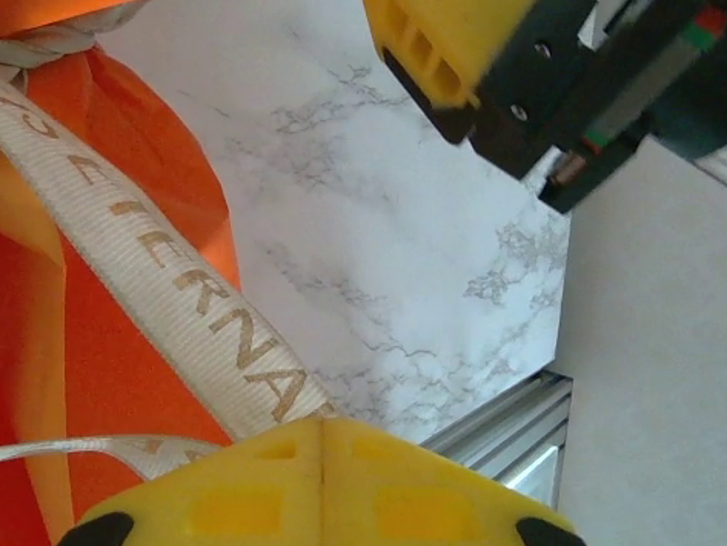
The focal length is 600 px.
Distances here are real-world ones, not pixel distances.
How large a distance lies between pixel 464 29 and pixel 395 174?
17.6cm

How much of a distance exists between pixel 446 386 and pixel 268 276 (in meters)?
0.203

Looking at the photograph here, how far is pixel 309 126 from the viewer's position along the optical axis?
0.929 feet

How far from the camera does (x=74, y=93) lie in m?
0.129

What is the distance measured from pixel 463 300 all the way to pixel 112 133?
1.049ft

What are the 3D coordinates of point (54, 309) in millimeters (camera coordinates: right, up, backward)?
(-68, -8, -128)

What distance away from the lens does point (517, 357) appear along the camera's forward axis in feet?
1.720

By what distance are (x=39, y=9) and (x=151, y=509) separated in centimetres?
9.1

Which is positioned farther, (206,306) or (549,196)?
(549,196)

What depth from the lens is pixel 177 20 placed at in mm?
220

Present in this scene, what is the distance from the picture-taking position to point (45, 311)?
128 millimetres

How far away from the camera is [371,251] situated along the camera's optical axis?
0.337m

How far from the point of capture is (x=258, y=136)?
26.1 centimetres

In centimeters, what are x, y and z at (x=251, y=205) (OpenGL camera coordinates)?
(-5.0, 3.0, -26.4)

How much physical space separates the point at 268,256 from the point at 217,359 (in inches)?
7.15

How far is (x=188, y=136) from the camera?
16.3 cm

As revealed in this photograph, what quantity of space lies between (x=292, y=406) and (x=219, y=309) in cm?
2.0

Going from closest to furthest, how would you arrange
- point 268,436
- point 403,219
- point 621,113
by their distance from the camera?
point 268,436 < point 621,113 < point 403,219

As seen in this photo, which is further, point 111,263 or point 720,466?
point 720,466

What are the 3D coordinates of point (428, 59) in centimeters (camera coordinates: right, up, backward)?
(1.8, 6.1, -17.4)

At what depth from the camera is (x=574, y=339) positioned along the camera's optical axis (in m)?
0.634

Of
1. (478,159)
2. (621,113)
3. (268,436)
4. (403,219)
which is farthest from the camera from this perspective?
(478,159)

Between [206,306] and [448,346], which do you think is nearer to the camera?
[206,306]
